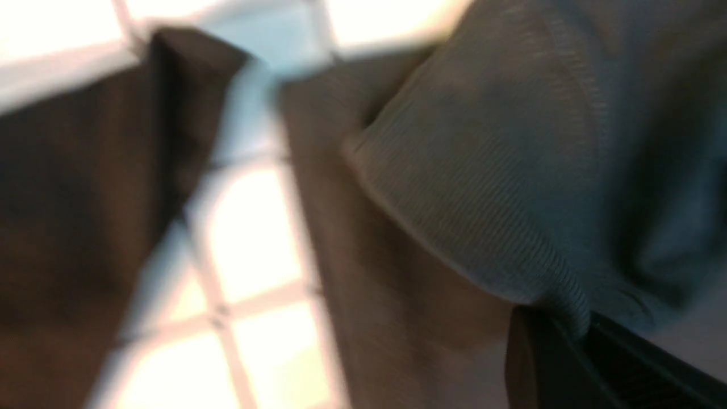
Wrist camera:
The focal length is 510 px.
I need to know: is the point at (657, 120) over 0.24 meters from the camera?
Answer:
no
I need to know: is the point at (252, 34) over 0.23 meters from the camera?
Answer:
no
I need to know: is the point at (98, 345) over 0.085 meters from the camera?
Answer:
yes
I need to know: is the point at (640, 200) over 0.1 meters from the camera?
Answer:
yes
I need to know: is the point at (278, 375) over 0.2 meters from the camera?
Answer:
no
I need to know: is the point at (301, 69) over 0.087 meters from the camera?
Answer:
yes
